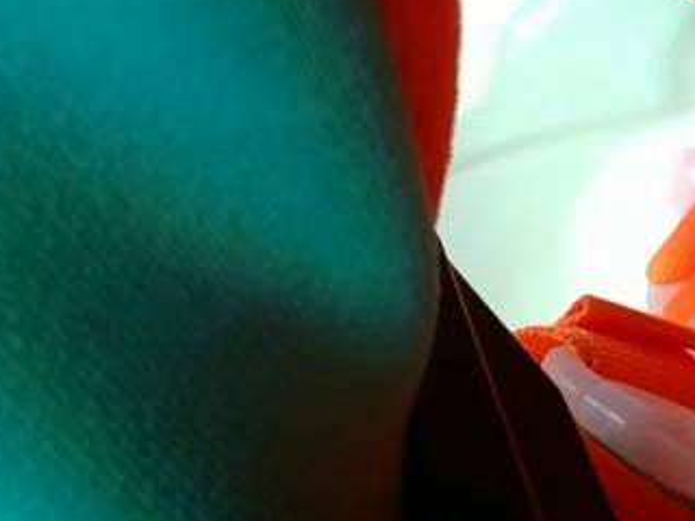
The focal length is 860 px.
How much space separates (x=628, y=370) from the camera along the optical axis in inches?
5.37

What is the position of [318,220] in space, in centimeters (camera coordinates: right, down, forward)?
(-0.2, -0.3, 5.7)

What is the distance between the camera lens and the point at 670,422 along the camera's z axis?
12.8 cm

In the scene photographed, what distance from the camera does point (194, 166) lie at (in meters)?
0.05

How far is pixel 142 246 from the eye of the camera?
54 mm

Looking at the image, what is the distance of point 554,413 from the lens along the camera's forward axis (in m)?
0.07

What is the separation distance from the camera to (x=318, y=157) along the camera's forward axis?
0.181 ft

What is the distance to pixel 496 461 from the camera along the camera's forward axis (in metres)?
0.07

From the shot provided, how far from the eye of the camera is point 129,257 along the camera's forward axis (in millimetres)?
54

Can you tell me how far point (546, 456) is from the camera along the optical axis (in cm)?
6.8

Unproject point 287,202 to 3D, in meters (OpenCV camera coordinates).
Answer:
(-0.004, -0.004, 0.056)

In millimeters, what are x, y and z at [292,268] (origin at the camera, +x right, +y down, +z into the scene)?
(-4, 0, 58)
